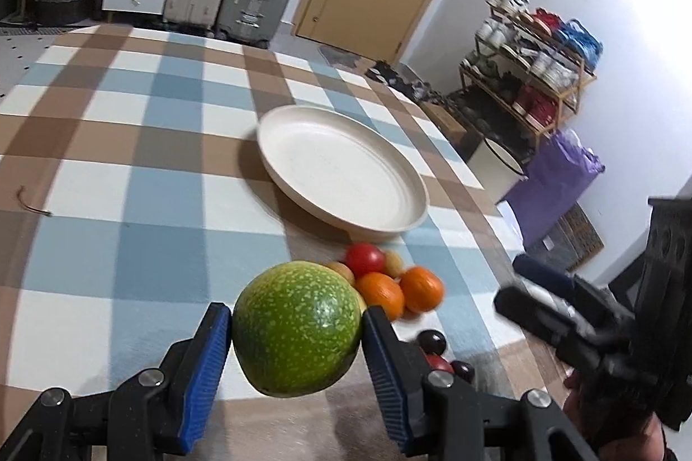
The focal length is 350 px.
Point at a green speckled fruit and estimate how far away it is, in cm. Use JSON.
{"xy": [295, 329], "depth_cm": 10.2}
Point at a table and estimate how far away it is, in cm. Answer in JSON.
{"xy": [82, 186], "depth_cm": 23.7}
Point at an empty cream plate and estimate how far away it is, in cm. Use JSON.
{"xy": [342, 167], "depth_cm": 38.3}
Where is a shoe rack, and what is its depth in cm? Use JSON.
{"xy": [525, 71], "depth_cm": 125.7}
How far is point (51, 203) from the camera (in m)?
0.215
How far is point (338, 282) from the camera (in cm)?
11.8
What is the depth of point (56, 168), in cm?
23.7
